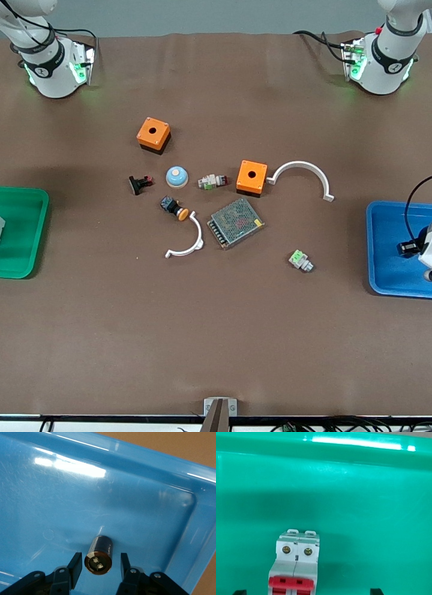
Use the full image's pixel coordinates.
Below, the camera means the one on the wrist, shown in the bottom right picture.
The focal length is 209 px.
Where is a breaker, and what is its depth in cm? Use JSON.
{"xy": [292, 587], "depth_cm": 14.6}
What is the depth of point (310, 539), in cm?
18.8
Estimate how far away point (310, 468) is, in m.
0.200
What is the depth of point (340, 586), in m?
0.221
